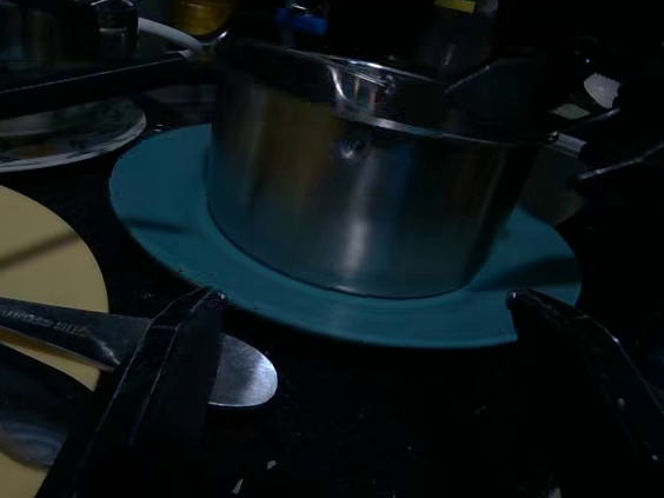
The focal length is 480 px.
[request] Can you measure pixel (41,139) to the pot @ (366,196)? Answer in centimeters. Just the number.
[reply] 20.3
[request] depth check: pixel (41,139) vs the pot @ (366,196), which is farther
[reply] pixel (41,139)
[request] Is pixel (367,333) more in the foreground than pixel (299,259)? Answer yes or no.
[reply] Yes
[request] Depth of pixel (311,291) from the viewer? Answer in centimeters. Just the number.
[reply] 18.4
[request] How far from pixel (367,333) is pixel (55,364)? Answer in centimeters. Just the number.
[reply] 8.8
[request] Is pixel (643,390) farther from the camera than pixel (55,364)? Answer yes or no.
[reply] No
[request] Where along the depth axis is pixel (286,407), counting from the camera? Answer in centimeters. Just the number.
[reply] 14.6
